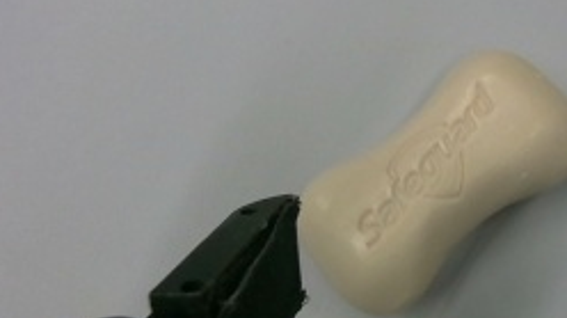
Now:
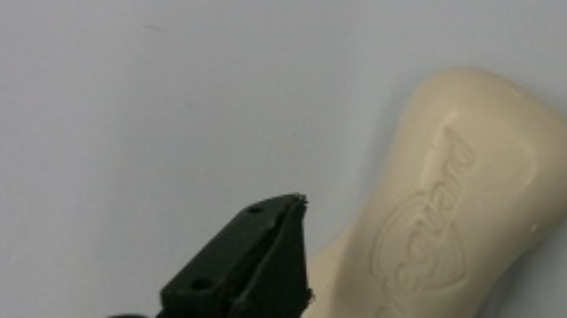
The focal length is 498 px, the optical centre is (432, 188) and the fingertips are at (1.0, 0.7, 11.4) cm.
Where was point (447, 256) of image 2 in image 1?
[449, 175]
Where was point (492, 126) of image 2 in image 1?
[513, 91]
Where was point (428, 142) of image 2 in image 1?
[461, 91]
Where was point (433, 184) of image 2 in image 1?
[455, 120]
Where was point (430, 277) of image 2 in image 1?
[432, 188]
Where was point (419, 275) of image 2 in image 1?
[424, 184]
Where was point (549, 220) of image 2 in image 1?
[540, 177]
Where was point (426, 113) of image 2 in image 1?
[466, 71]
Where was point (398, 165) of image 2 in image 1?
[435, 103]
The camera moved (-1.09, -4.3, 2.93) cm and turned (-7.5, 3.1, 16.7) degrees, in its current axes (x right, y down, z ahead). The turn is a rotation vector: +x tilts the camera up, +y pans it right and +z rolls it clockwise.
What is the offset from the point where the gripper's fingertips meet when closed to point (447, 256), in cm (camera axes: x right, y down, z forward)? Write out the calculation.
In image 1: (449, 175)
Lens distortion: small
With the camera's turn undone = (449, 175) rotated by (7.5, -3.1, -16.7) degrees = (408, 110)
Shift in y = 110 − 256 = -146 px
Pixels from centre = 110 − 188 = -78 px
Depth = (focal length × move down − pixels from centre × move ahead) ÷ shift = (498 × (-4.3) − (-78) × 2.93) ÷ (-146) = (-2141.4 − (-228.54)) ÷ (-146) = -1912.86 ÷ (-146) = 13.1 cm
Right of the camera = (x − centre x) × depth ÷ focal length = (447 − 432) × 13.1 ÷ 498 = 0.4 cm
Down from the camera = (y − centre y) × depth ÷ focal length = (256 − 188) × 13.1 ÷ 498 = 1.8 cm
From the fingertips = (right, down, depth) − fingertips = (0.4, 1.8, 13.1) − (1.0, 0.7, 11.4) = (-0.6, 1.1, 1.7) cm
Between the fingers? maybe
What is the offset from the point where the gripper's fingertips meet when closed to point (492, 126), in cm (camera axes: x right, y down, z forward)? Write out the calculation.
In image 1: (513, 91)
Lens distortion: small
With the camera's turn undone = (513, 91) rotated by (7.5, -3.1, -16.7) degrees = (447, 7)
Shift in y = 7 − 126 = -119 px
Pixels from centre = 7 − 188 = -181 px
Depth = (focal length × move down − pixels from centre × move ahead) ÷ shift = (498 × (-4.3) − (-181) × 2.93) ÷ (-119) = (-2141.4 − (-530.33)) ÷ (-119) = -1611.07 ÷ (-119) = 13.5 cm
Right of the camera = (x − centre x) × depth ÷ focal length = (492 − 432) × 13.5 ÷ 498 = 1.6 cm
Down from the camera = (y − centre y) × depth ÷ focal length = (126 − 188) × 13.5 ÷ 498 = -1.7 cm
From the fingertips = (right, down, depth) − fingertips = (1.6, -1.7, 13.5) − (1.0, 0.7, 11.4) = (0.6, -2.4, 2.1) cm
Between the fingers? no
